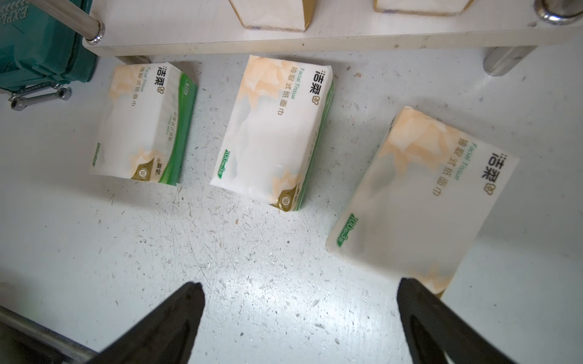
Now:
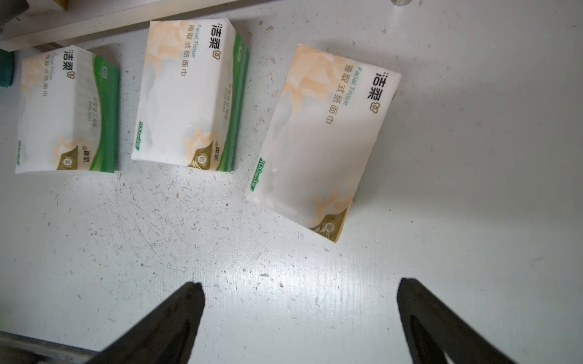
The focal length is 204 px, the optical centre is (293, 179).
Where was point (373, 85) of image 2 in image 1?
[489, 164]
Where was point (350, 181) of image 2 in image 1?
[452, 261]
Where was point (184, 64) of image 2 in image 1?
[282, 103]
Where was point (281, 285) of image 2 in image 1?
[336, 341]
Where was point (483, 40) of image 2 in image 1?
out of view
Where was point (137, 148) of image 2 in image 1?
[219, 176]
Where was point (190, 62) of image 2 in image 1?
[288, 103]
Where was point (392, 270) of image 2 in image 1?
hidden
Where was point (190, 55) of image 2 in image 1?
[290, 96]
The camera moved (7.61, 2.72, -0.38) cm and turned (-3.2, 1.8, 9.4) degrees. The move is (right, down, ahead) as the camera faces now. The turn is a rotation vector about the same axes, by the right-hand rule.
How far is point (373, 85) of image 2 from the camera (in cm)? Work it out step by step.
Match in image 1: (489, 164)
Lens distortion: small, but non-square pixels can throw off triangulation
Estimated depth: about 16.2 cm
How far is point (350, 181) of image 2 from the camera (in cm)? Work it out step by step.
Match in image 1: (452, 261)
Lens distortion: small
With the camera's turn undone = (452, 261) rotated by (3.2, -1.8, -9.4) degrees = (449, 221)
Disparity in x = 449 - 350 = 99 px
Pixels from centre = 449 - 293 = 156 px
Depth = (focal length * move right - pixels from centre * move ahead) / disparity = (204 * 7.61 - 156 * (-0.38)) / 99 = (1552.44 - (-59.28)) / 99 = 1611.72 / 99 = 16.3 cm
